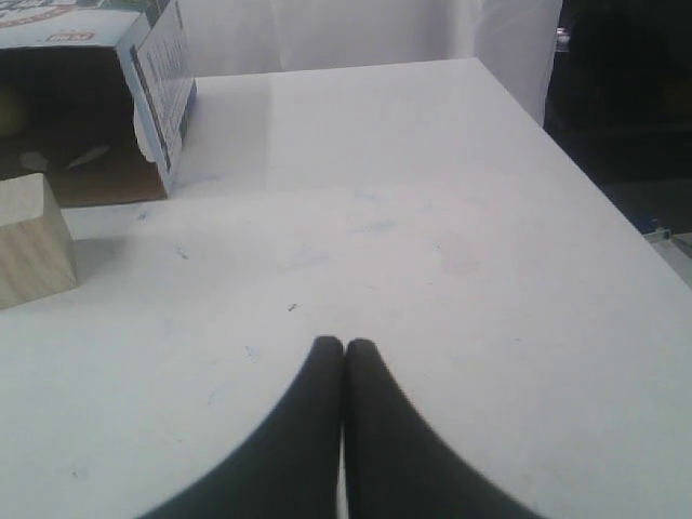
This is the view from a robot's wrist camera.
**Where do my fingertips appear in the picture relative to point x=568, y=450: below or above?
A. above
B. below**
A. above

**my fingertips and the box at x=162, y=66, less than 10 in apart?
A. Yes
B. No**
B. No

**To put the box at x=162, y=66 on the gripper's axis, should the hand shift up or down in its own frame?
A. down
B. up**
B. up

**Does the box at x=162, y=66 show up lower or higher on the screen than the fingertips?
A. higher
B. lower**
A. higher

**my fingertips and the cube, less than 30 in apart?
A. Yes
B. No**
A. Yes

